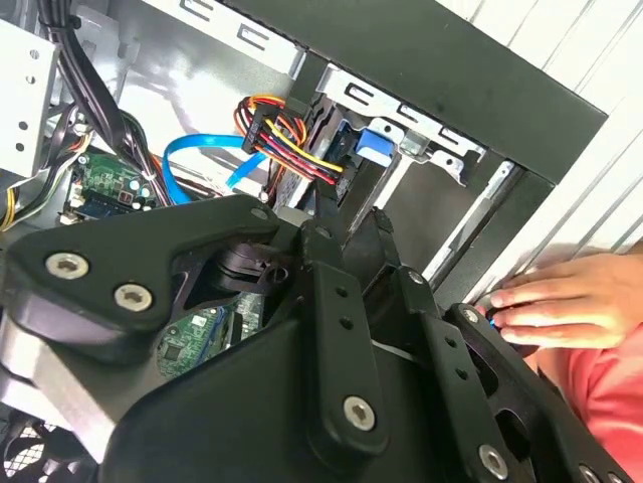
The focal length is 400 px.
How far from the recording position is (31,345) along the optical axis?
65 mm

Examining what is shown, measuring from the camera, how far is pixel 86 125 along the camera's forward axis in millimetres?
277

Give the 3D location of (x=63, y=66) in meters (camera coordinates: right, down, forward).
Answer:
(-0.121, -0.082, 0.186)

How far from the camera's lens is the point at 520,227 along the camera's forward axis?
0.643 feet

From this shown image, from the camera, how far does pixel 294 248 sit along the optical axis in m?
0.117

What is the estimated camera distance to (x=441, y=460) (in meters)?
0.068

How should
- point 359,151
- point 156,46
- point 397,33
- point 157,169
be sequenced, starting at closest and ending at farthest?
point 397,33
point 359,151
point 157,169
point 156,46

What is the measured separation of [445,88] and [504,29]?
0.687 ft

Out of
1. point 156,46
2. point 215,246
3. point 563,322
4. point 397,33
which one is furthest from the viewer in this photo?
point 563,322

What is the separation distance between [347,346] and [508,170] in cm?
15.0

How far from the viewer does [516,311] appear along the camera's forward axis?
407 mm

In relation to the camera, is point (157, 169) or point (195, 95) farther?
point (195, 95)

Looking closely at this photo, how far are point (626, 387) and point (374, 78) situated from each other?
61.8 cm

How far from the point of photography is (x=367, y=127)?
18.2 cm

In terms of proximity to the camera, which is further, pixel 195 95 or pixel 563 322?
pixel 563 322

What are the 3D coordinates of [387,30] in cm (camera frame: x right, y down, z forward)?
(2.6, -8.0, 15.1)

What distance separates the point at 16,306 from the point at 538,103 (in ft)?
0.620

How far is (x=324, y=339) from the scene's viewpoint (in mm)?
74

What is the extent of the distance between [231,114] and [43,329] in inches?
11.45

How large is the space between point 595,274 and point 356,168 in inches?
13.08

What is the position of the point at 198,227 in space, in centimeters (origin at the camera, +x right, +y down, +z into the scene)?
(-2.8, -0.3, 9.3)

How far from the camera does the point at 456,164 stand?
194mm

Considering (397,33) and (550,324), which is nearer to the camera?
(397,33)
